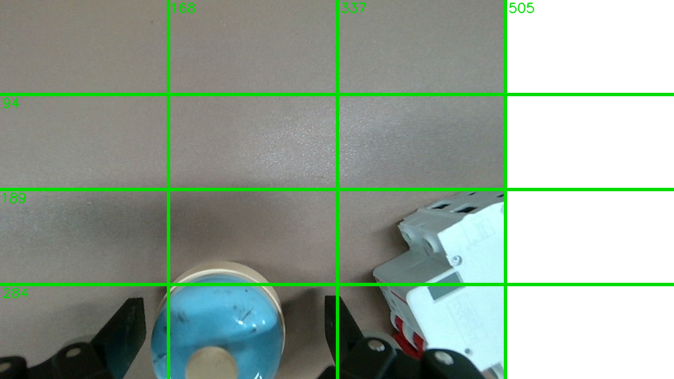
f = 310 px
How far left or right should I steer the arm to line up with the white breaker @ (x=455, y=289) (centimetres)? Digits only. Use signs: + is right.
+9.1

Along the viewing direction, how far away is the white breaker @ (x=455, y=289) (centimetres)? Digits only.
12.1

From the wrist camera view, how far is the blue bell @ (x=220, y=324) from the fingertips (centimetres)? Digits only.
4.4

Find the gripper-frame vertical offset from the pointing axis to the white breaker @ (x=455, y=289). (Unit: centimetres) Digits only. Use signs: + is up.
+2.5

